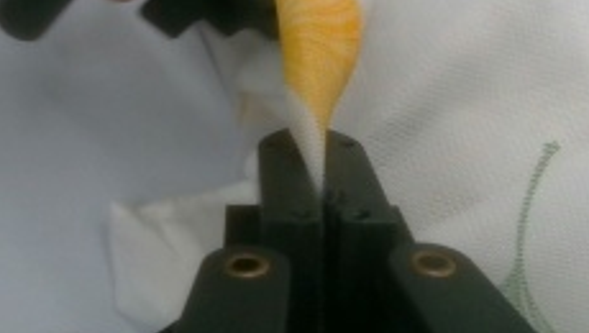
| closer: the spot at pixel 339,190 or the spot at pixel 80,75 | spot at pixel 339,190 |
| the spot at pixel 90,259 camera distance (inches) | 8.5 |
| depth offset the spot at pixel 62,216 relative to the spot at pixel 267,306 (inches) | 6.2 |
